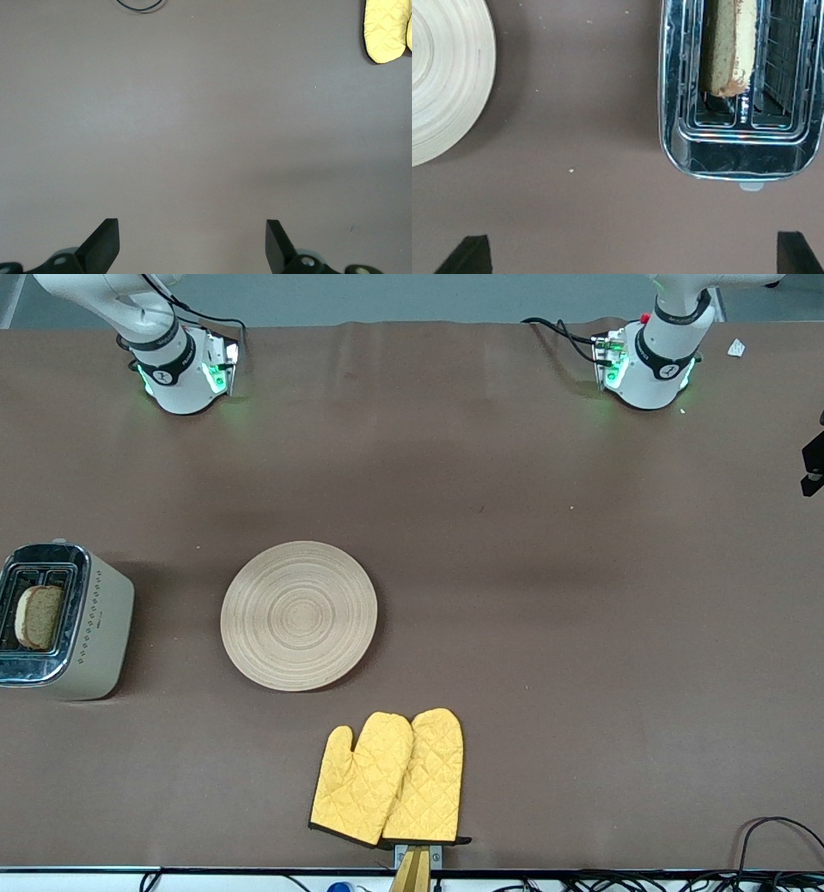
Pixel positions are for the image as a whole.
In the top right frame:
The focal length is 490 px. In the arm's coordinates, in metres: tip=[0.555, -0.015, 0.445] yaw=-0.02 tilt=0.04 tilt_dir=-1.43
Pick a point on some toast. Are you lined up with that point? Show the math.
Toast: at (730, 33)
Going straight down, the gripper lands at: (651, 56)
Offset right in the picture ≈ 0.067 m
Offset up in the picture ≈ 0.047 m
Picture right, in the arm's axes = (cos(yaw), sin(yaw)) = (cos(-0.02), sin(-0.02)) = (1.000, -0.020)
Picture up, in the arm's axes = (-sin(yaw), cos(yaw)) = (0.020, 1.000)
Move = offset right * picture right + offset up * picture up = 0.067 * (1.000, -0.020) + 0.047 * (0.020, 1.000) = (0.068, 0.046) m
Goal = tip + move = (0.555, -0.015) + (0.068, 0.046) = (0.623, 0.031) m
Distance to move = sqrt(0.068^2 + 0.046^2) = 0.082 m
Lined up (within 0.02 m)? 0.082 >= 0.02, so no
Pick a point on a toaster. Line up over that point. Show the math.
Toaster: at (751, 149)
Going straight down, the gripper lands at: (651, 56)
Offset right in the picture ≈ 0.092 m
Offset up in the picture ≈ -0.062 m
Picture right, in the arm's axes = (cos(yaw), sin(yaw)) = (cos(-0.02), sin(-0.02)) = (1.000, -0.020)
Picture up, in the arm's axes = (-sin(yaw), cos(yaw)) = (0.020, 1.000)
Move = offset right * picture right + offset up * picture up = 0.092 * (1.000, -0.020) + (-0.062) * (0.020, 1.000) = (0.091, -0.064) m
Goal = tip + move = (0.555, -0.015) + (0.091, -0.064) = (0.646, -0.079) m
Distance to move = sqrt(0.091^2 + (-0.064)^2) = 0.111 m
Lined up before moving (within 0.02 m)? 0.111 >= 0.02, so no
